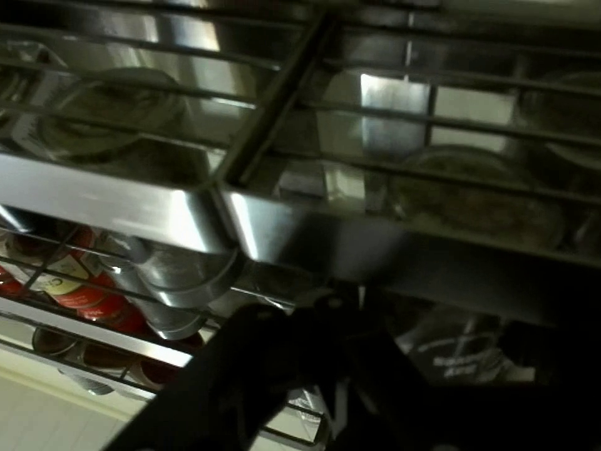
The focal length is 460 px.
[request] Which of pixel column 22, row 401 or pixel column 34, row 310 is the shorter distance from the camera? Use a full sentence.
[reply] Looking at pixel column 22, row 401 and pixel column 34, row 310, what sits nearer the lens is pixel column 34, row 310.
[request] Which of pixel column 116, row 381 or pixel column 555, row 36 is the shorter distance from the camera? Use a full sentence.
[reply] Looking at pixel column 116, row 381 and pixel column 555, row 36, what sits nearer the lens is pixel column 555, row 36.
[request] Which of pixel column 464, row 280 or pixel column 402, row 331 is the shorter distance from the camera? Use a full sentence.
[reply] Looking at pixel column 464, row 280 and pixel column 402, row 331, what sits nearer the lens is pixel column 464, row 280.
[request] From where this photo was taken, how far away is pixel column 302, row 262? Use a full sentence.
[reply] Pixel column 302, row 262 has a depth from the camera of 10.8 centimetres.
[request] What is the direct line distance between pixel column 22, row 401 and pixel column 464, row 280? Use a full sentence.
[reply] As the crow flies, pixel column 22, row 401 to pixel column 464, row 280 is 165.9 centimetres.
